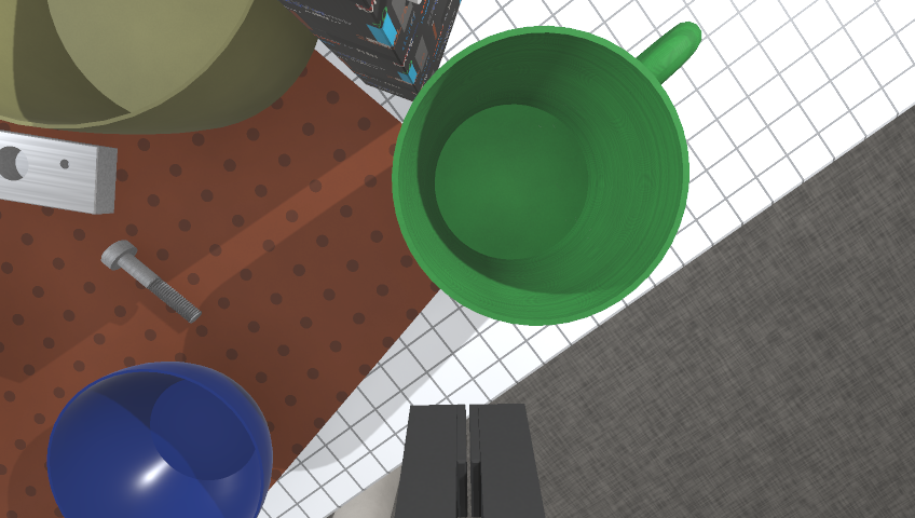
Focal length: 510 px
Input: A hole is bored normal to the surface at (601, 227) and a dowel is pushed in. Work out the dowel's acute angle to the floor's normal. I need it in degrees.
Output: 88
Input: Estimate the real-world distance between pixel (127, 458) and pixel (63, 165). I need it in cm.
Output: 15.1
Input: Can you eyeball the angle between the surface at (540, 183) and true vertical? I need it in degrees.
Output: 90
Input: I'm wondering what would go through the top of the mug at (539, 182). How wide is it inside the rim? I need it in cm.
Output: 8.2
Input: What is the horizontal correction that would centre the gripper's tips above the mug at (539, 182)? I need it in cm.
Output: 6.4
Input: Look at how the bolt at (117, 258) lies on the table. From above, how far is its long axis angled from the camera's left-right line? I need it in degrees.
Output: 41
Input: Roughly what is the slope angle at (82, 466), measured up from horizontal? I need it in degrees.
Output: 74
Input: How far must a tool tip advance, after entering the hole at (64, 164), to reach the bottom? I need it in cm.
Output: 0.5
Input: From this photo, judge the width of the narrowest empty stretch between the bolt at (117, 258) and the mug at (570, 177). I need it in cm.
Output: 13.0
